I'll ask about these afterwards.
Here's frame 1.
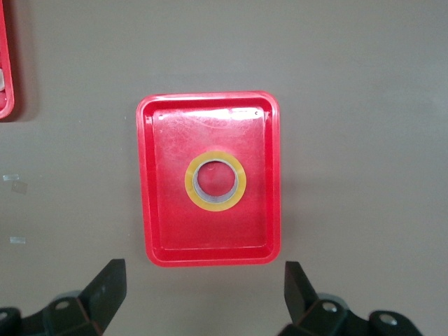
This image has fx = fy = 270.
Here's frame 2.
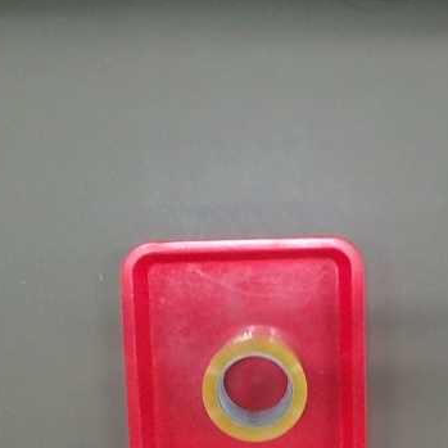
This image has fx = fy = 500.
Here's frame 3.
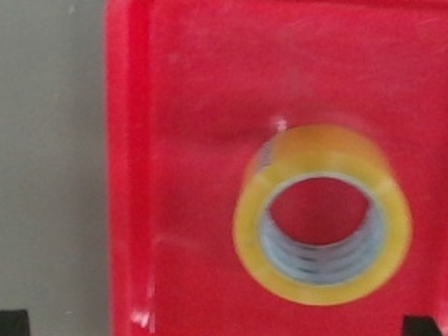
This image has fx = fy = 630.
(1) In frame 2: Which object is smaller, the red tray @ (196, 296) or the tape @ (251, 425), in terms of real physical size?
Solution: tape
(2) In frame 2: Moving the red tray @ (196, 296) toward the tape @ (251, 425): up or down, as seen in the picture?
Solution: down
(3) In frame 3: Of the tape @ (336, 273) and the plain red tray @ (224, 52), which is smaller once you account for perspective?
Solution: tape
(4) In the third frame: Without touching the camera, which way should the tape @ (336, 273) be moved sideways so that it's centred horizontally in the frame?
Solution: left
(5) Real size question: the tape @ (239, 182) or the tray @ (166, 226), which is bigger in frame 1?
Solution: tray
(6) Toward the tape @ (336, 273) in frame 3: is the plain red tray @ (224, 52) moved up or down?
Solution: down
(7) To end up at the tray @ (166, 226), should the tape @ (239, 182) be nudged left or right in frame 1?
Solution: left
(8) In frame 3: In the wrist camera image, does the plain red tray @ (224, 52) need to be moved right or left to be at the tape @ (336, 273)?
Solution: right
